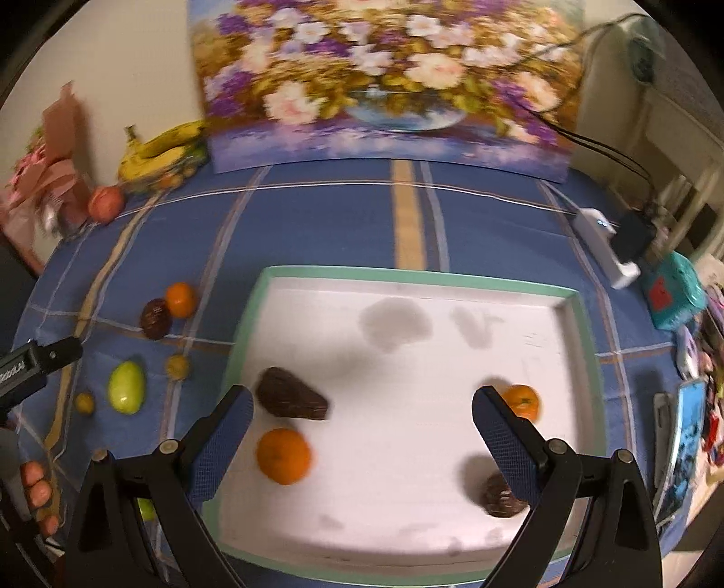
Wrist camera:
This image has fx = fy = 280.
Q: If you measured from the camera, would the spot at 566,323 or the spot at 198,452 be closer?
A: the spot at 198,452
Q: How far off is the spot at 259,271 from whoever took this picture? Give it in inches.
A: about 10.3in
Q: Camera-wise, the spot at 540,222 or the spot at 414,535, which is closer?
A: the spot at 414,535
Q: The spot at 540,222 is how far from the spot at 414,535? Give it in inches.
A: about 14.2in
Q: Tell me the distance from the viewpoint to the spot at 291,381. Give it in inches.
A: about 7.1in
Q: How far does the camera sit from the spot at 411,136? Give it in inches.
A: about 13.1in
